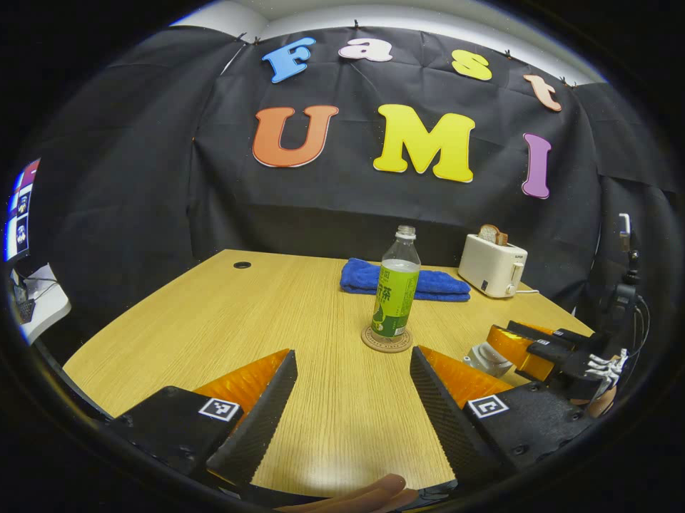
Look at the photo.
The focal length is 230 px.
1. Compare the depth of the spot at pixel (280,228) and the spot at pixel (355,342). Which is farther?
the spot at pixel (280,228)
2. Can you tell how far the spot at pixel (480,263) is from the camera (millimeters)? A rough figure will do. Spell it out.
five hundred seventy millimetres
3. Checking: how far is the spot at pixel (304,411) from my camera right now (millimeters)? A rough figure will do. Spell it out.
one hundred ninety-one millimetres
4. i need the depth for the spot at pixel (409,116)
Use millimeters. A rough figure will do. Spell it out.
five hundred eighty-five millimetres
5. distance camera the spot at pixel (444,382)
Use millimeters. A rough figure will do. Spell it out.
ninety-three millimetres
